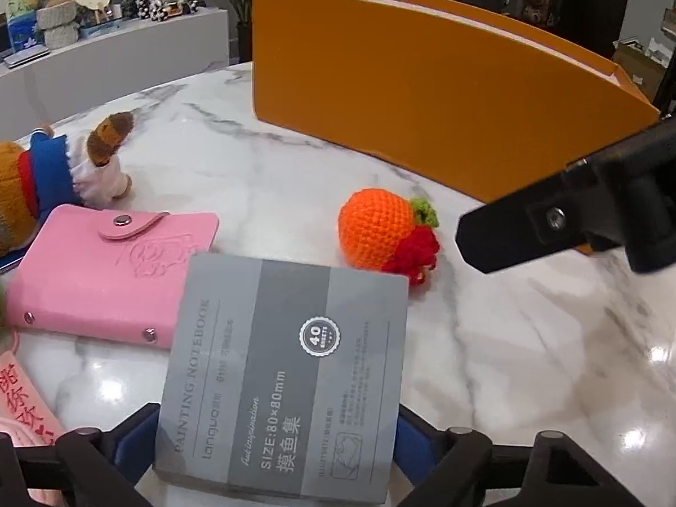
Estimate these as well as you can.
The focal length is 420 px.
Would you mind estimating how wide the grey square painting notebook @ (285, 374) is? Answer in inches. Round it.
3
